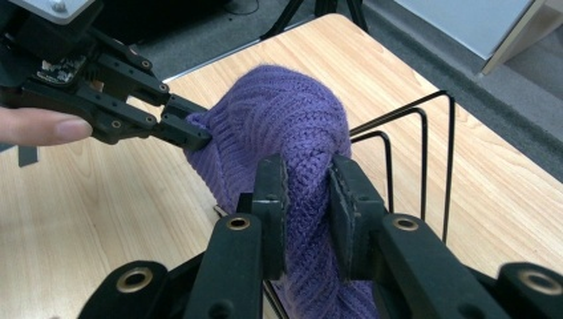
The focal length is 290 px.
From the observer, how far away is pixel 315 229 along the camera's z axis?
0.300ft

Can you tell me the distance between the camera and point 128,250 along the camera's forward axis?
0.992 feet

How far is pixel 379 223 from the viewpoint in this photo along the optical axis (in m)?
0.074

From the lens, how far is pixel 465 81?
1246 mm

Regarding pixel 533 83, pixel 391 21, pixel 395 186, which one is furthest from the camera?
pixel 391 21

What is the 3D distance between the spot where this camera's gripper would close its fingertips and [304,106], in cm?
3.6

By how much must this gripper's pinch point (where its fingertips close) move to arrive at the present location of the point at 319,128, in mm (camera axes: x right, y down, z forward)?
(7, -19, 7)

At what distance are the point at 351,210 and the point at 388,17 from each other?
1676 mm

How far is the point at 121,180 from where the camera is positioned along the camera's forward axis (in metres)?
0.346

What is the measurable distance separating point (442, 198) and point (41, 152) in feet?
1.634

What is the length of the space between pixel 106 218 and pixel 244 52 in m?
0.311

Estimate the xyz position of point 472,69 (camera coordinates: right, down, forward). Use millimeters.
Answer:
(850, -398, 1274)

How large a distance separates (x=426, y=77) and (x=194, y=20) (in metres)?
1.167

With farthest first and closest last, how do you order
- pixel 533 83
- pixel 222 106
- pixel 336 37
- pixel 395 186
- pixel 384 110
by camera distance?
pixel 533 83
pixel 336 37
pixel 384 110
pixel 395 186
pixel 222 106

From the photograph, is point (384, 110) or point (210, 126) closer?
point (210, 126)

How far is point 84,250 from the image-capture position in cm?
30.1

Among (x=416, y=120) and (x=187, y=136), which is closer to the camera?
(x=187, y=136)

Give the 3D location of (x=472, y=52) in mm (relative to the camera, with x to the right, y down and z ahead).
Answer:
(828, -462, 1241)

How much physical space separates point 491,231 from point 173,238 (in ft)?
1.135

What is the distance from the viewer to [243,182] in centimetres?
17.6

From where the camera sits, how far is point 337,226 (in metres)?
0.085

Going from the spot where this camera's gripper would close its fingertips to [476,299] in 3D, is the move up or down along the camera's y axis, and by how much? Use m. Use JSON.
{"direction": "down", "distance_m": 0.017}

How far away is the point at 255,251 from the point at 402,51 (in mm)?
1520

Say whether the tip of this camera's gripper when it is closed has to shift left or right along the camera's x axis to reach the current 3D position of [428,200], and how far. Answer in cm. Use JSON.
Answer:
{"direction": "right", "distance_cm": 16.2}

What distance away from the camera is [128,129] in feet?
0.634

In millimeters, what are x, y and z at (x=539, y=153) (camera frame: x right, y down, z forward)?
(951, -21, 1053)
